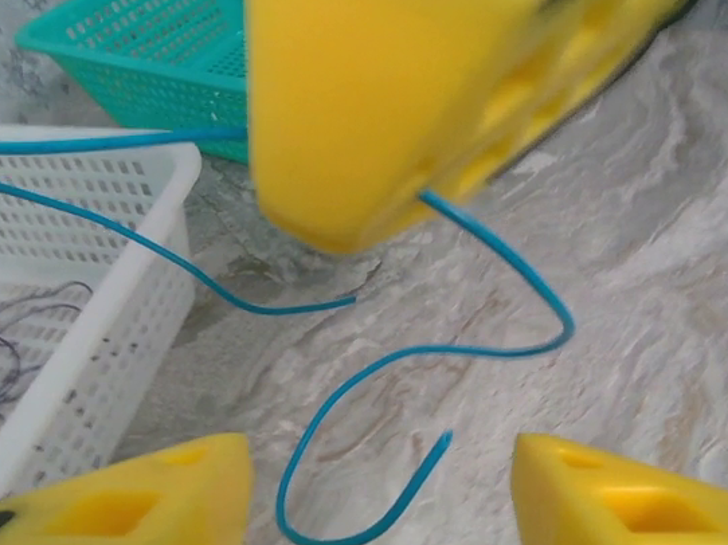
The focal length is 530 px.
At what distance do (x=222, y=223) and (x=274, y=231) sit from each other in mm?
45

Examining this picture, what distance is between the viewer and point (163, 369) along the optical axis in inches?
12.64

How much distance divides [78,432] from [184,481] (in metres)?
0.20

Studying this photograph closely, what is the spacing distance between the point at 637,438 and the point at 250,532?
0.19m

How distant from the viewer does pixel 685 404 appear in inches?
10.14

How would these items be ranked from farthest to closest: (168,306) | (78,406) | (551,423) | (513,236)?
1. (513,236)
2. (168,306)
3. (551,423)
4. (78,406)

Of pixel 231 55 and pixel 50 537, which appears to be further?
pixel 231 55

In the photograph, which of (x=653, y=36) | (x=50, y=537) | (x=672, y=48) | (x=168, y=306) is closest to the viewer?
(x=50, y=537)

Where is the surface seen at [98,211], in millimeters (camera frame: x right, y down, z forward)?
(-167, -39, 333)

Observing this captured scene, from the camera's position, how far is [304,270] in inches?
13.97

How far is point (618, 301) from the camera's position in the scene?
302mm

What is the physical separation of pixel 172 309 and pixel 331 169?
0.27 metres

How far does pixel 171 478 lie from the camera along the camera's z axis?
0.243 ft

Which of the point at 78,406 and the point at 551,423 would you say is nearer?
the point at 78,406

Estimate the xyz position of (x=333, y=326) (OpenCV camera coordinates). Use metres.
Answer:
(-0.018, 0.033, 0.322)

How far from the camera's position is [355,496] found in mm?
255

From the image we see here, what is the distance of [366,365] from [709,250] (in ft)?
0.72

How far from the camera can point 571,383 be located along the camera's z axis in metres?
0.27

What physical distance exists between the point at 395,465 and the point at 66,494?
211 mm

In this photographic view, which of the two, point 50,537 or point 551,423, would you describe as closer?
point 50,537

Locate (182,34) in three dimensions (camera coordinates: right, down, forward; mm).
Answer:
(-190, -249, 546)

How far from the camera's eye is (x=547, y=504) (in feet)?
0.25

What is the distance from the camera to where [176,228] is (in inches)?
11.98
